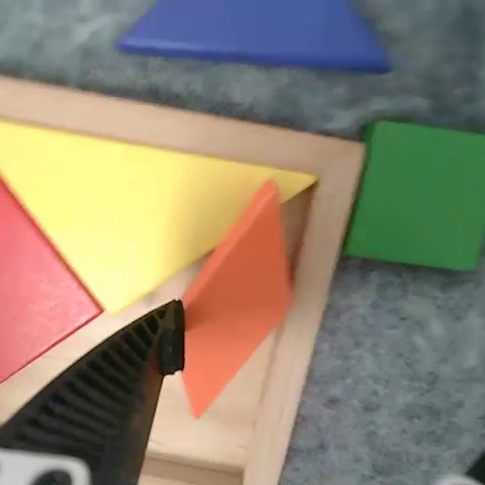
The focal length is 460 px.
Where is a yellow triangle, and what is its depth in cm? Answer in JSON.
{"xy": [134, 207], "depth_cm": 13.7}
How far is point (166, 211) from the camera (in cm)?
13.6
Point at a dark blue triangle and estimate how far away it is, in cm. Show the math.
Location: (255, 30)
Edge pixels: (137, 21), (372, 37)
Size in pixels = √((372 − 137)² + (37 − 21)²) = 236 px
Actual size ≈ 6.0 cm
Distance from the camera = focal length × actual size / size in pixels = 460 × 6.0 / 236 = 11.7 cm
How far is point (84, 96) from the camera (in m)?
0.126
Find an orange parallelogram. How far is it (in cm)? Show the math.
Location: (234, 297)
Edge pixels: (198, 273), (274, 328)
Size in pixels = √((274 − 198)² + (328 − 273)²) = 94 px
Actual size ≈ 2.9 cm
Distance from the camera = focal length × actual size / size in pixels = 460 × 2.9 / 94 = 14.2 cm
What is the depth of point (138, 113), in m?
0.126
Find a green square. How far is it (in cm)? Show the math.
Location: (426, 193)
Edge pixels: (417, 265), (437, 128)
Size in pixels = √((437 − 417)² + (265 − 128)²) = 138 px
Actual size ≈ 3.7 cm
Distance from the camera = focal length × actual size / size in pixels = 460 × 3.7 / 138 = 12.3 cm
